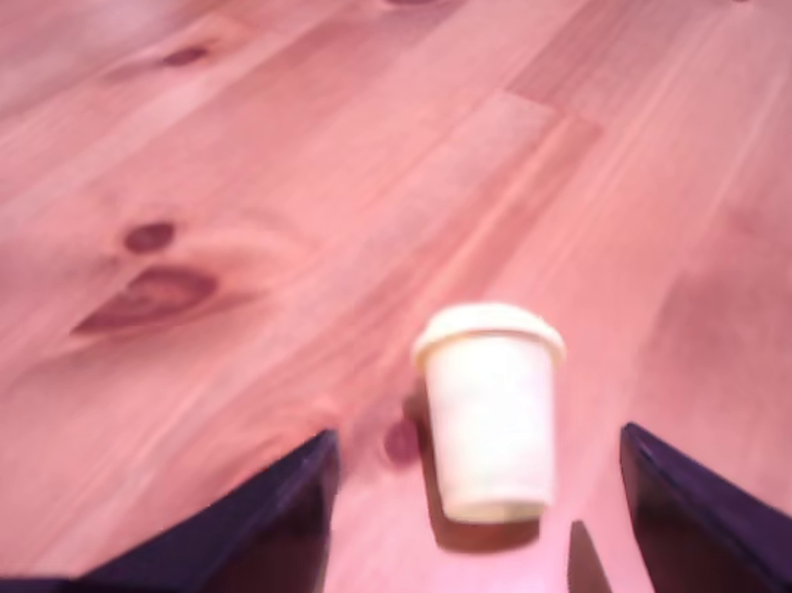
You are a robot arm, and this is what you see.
**Please tell me how long the capsule is. Give it in centimeters. Number only.**
4.9

**How much is the width of the capsule? Give it in centimeters. Number only.**
2.8

